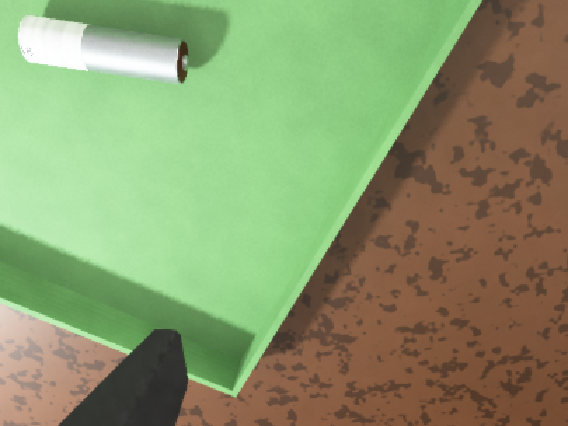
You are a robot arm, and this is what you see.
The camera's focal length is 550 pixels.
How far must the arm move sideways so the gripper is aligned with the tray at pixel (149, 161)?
8.4 cm left
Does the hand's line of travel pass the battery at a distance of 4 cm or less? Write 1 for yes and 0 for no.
0
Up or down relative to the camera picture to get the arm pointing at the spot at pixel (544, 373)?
down
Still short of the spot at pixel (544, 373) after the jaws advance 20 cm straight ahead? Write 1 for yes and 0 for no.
0
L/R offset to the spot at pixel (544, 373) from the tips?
8.6 cm right
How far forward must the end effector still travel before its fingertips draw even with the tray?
12.0 cm
